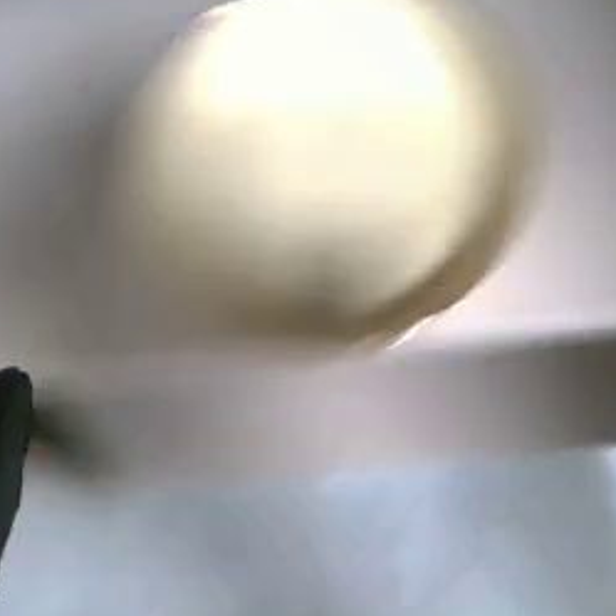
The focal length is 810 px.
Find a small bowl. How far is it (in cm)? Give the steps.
Location: (325, 157)
Opposite edges: (117, 163), (520, 163)
Apparent span = 520 - 117 = 403 px
Physical span ≈ 14.8 cm
Depth = focal length × physical span / apparent span = 810 × 14.8 / 403 = 29.7 cm
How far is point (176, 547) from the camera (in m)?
0.719
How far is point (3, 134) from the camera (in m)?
0.314
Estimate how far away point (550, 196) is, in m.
0.280
